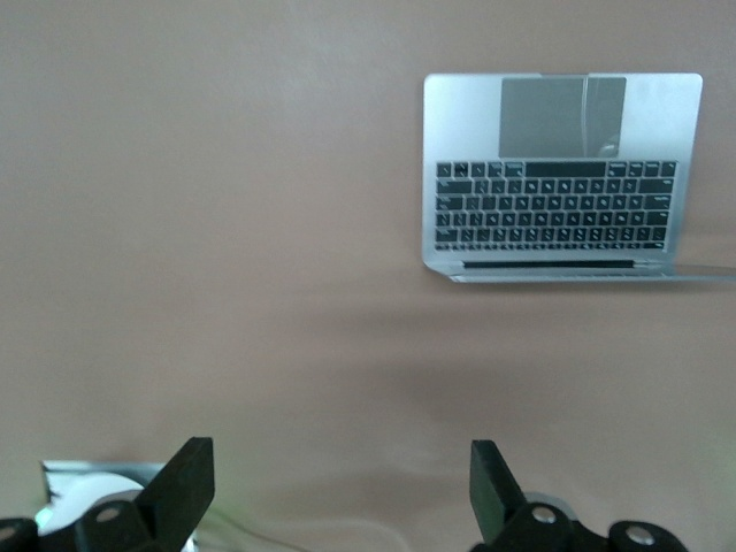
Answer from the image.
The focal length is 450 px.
the laptop horizontal offset from tool tip = Right: 0.219 meters
fingertip approach distance the laptop = 0.355 meters
Up or down in image to aim the gripper at the laptop = Up
